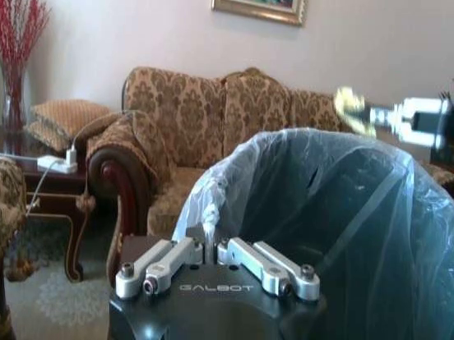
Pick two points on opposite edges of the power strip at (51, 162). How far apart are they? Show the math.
Physical size ~ 22.4 cm
Edge pixels: (38, 160), (76, 168)
Apparent size = sqrt((76 - 38)**2 + (168 - 160)**2) = 39 px
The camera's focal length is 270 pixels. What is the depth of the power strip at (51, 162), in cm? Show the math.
Distance = focal length * physical size / apparent size = 270 * 22.4 / 39 = 155.1 cm
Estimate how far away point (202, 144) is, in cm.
203.2
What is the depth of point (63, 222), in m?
1.473
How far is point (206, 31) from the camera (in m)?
2.267
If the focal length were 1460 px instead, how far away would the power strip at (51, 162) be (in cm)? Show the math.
Distance = focal length * physical size / apparent size = 1460 * 22.4 / 39 = 838.6 cm
